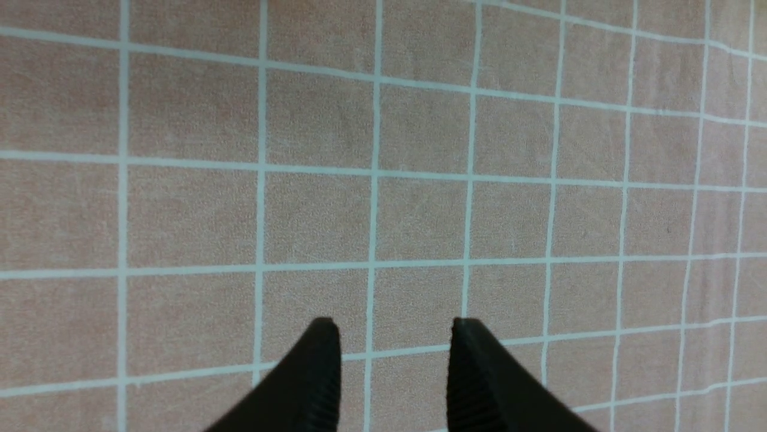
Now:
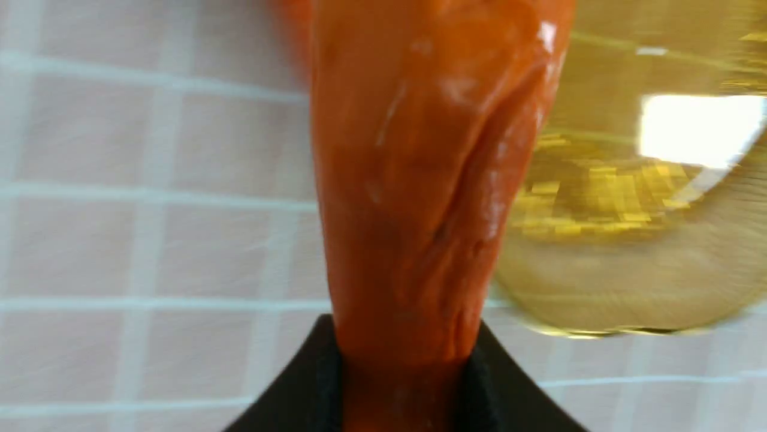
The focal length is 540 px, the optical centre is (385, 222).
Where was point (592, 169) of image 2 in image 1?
out of view
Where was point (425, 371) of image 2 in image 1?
moved
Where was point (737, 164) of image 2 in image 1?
out of view
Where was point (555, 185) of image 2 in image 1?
out of view
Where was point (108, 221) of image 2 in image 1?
out of view
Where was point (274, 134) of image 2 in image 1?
out of view
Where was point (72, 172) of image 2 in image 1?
out of view
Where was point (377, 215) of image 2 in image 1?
moved
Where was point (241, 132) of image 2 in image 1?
out of view
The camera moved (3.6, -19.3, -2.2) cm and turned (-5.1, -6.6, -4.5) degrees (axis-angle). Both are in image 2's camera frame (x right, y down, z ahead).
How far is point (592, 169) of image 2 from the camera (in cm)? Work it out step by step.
Same point in image 1: out of view, so can't triangulate
Estimated depth: about 24.9 cm
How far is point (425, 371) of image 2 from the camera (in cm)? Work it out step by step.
Same point in image 1: it moved, so can't triangulate
Estimated depth: about 9.3 cm
